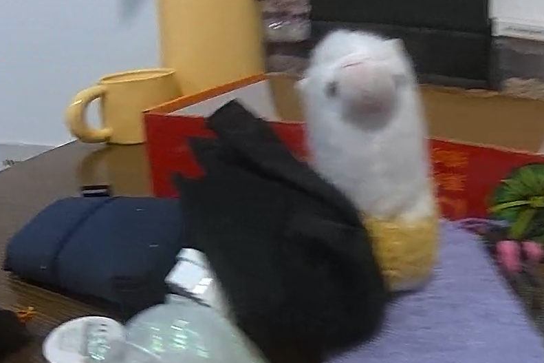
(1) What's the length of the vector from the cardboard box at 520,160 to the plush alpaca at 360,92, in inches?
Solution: Close to 5.7 in.
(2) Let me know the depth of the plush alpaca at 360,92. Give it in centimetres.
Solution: Around 18.6 cm.
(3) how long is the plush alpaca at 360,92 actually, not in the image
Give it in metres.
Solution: I'd put the plush alpaca at 360,92 at 0.111 m.
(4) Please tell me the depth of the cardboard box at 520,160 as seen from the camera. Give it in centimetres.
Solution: Depth: 26.9 cm.
